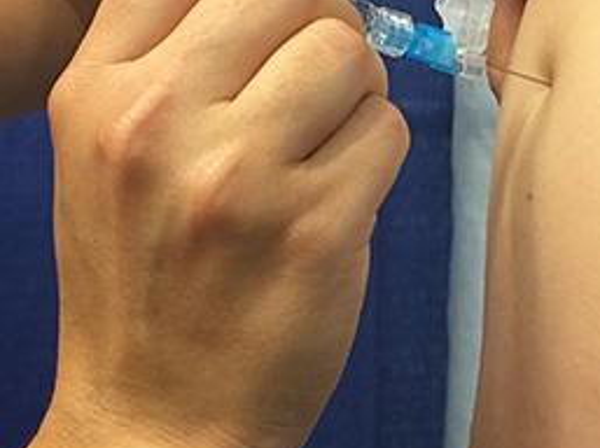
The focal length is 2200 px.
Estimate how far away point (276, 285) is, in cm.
41.0
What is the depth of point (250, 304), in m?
0.410
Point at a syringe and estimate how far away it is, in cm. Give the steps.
Position in the image: (435, 40)
Edges: (365, 26), (489, 36)
Size in the image = sqrt((489 - 365)^2 + (36 - 26)^2) = 124 px
Physical size: about 2.8 cm
Distance = focal length * physical size / size in the image = 2200 * 2.8 / 124 = 49.7 cm
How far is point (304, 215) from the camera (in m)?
0.407
